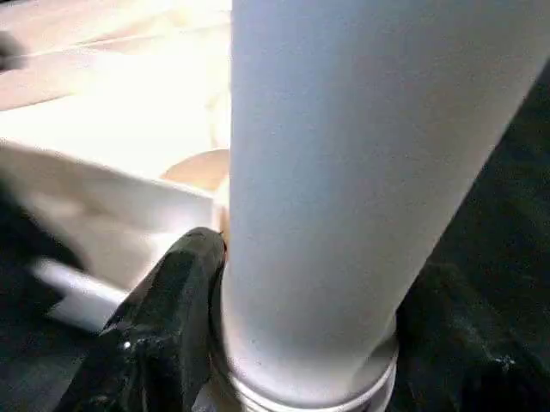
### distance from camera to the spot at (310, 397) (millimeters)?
Approximately 76 mm.

